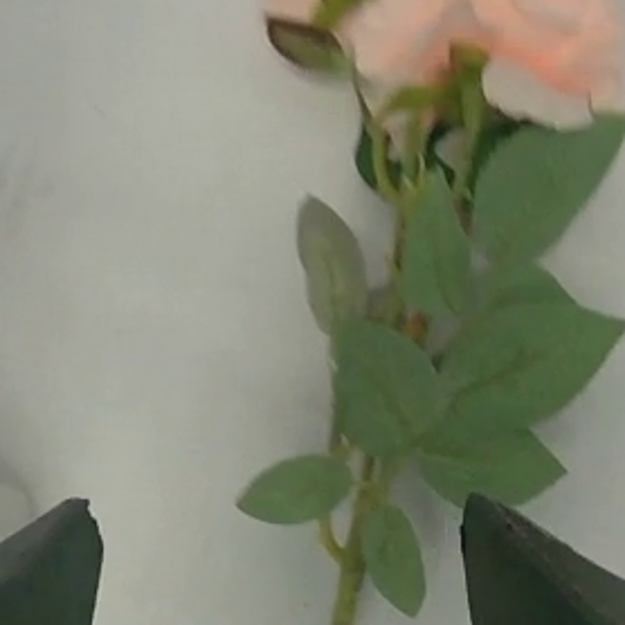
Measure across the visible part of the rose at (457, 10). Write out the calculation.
Real span: about 6.9 cm
Edges: (364, 4), (620, 23)
Apparent span = sqrt((620 - 364)^2 + (23 - 4)^2) = 257 px
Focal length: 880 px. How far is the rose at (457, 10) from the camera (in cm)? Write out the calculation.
Distance from the camera = focal length * real span / apparent span = 880 * 6.9 / 257 = 23.6 cm
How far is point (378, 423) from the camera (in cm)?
24.8
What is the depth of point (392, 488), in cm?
27.0
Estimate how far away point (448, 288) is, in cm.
25.1
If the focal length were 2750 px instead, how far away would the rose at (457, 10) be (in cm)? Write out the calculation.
Distance from the camera = focal length * real span / apparent span = 2750 * 6.9 / 257 = 73.8 cm
